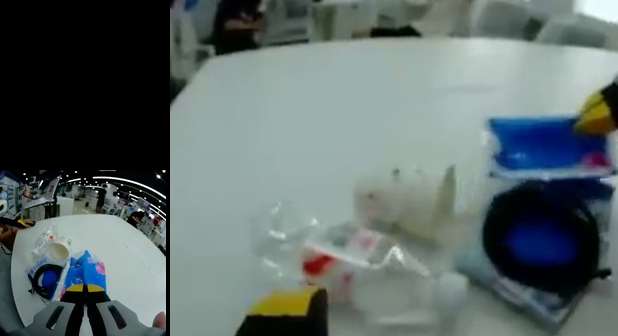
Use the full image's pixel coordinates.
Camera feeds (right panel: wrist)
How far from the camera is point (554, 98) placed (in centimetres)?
63.5

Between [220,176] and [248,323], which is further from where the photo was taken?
[220,176]

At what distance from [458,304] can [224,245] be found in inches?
8.96

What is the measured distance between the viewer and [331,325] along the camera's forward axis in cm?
21.6

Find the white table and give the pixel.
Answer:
[291, 122]

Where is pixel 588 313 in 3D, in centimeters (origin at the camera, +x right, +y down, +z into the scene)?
(15.1, 12.4, 20.4)

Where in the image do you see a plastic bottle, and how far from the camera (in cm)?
(358, 254), 21.2 cm

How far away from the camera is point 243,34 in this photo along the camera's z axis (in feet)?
7.111

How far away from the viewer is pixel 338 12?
9.405 ft

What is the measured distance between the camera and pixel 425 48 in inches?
39.58

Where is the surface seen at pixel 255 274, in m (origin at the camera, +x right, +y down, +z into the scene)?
(-0.128, 0.091, 0.252)

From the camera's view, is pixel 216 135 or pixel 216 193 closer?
pixel 216 193

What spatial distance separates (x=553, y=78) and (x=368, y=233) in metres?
0.797

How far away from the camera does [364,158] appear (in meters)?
0.411

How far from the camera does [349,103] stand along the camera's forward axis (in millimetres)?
569

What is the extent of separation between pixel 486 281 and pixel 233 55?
1067mm

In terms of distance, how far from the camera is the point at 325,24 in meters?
2.979

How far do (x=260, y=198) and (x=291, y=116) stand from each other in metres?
0.219

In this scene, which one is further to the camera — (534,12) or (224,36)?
(534,12)
